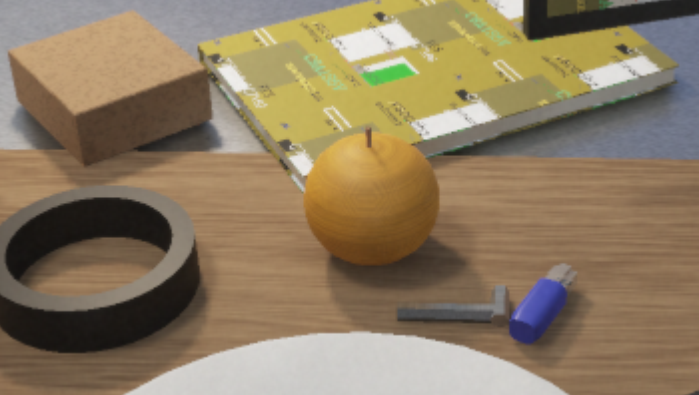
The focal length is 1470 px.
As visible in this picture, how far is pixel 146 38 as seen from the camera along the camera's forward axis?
2.731 feet

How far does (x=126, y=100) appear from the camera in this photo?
78.3 cm

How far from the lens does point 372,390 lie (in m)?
0.616

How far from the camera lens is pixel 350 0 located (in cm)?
93.7

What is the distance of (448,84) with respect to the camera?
0.817m

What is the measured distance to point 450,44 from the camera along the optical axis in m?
0.854

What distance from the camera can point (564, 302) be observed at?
665 mm

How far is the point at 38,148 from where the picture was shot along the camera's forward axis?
811 millimetres

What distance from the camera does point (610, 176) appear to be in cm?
75.6
